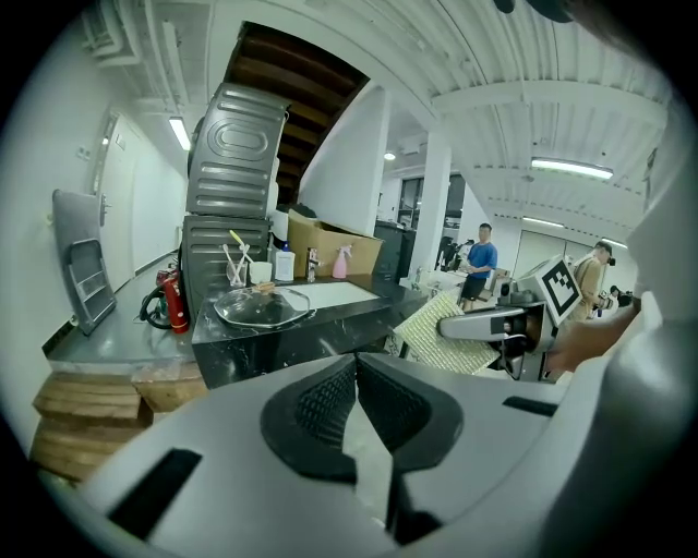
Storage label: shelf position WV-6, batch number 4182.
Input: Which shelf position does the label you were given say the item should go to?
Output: The item should go to shelf position WV-6.
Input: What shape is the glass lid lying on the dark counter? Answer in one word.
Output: Round
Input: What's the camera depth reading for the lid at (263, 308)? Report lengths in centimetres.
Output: 46.7 cm
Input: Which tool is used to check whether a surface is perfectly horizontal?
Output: A spirit level
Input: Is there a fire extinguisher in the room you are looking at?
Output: Yes, there is.
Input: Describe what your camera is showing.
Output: A gripper is in front of a dark countertop holding a glass lid, bottles and a cardboard box, with a wooden staircase and two people in the white room behind.
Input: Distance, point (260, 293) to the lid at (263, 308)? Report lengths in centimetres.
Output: 13.1 cm
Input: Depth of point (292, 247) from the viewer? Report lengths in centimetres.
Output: 115.9 cm
